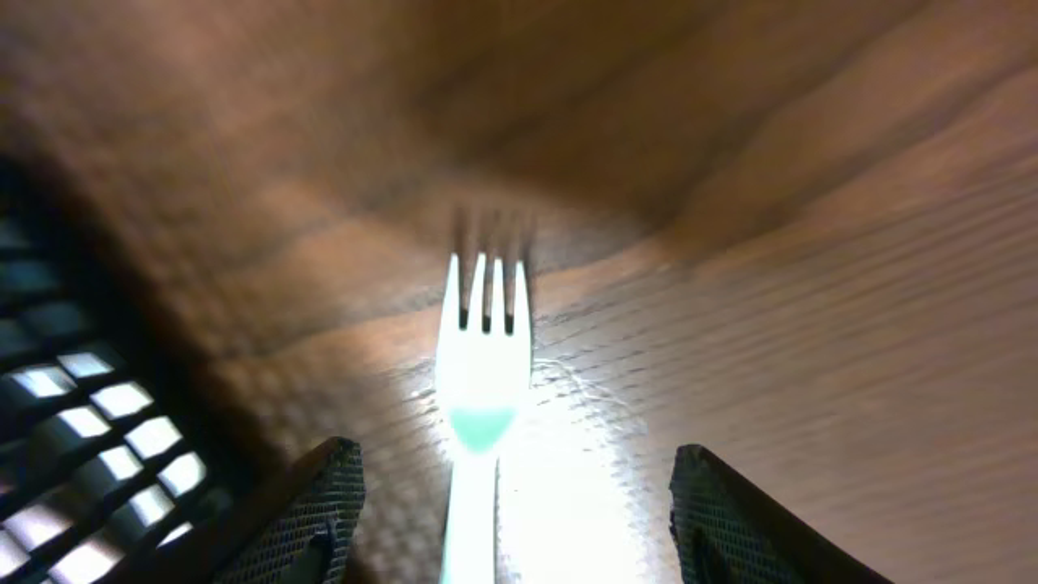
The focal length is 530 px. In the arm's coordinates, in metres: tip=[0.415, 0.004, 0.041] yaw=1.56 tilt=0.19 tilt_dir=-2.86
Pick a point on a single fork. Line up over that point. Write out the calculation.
Single fork: pixel (484, 365)
Spot straight below the gripper: (525, 370)
Offset right in the picture ≈ -0.011 m
Offset up in the picture ≈ 0.002 m
Picture right, in the arm's axes = (cos(yaw), sin(yaw)) = (cos(1.56), sin(1.56)) = (0.011, 1.000)
Picture up, in the arm's axes = (-sin(yaw), cos(yaw)) = (-1.000, 0.011)
Move = offset right × picture right + offset up × picture up = -0.011 × (0.011, 1.000) + 0.002 × (-1.000, 0.011) = (-0.002, -0.011) m
New position = tip + move = (0.415, 0.004) + (-0.002, -0.011) = (0.413, -0.007) m
Length of the move = √((-0.002)² + (-0.011)²) = 0.011 m
Lined up already (within 0.02 m)? 0.011 < 0.02, so yes
